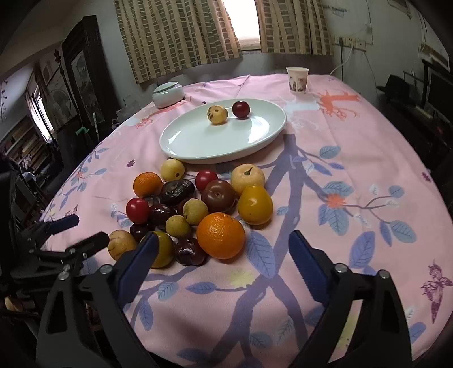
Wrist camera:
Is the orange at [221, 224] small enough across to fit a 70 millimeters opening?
Yes

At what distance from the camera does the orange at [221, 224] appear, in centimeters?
About 15.5 centimeters

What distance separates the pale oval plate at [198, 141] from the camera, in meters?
About 0.341 meters

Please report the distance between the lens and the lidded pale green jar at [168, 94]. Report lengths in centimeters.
About 60.1 centimeters

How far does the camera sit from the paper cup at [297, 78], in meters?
About 0.424 meters

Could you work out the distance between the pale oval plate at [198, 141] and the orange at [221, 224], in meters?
About 0.228 meters

